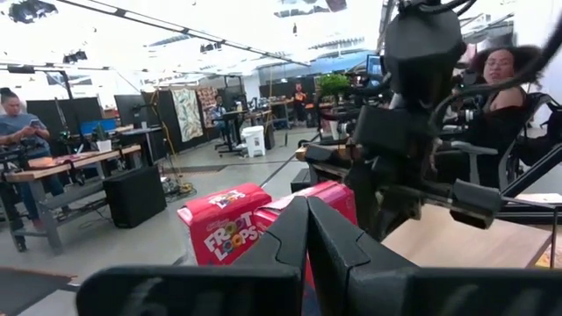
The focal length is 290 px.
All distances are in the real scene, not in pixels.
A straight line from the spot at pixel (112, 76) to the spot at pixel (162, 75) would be 0.85 m long.
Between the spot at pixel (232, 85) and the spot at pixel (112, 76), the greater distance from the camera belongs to the spot at pixel (232, 85).
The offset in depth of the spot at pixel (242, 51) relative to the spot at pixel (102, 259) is 3.13 m.
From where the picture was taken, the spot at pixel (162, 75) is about 5.38 m away.
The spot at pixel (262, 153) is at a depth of 5.60 m.
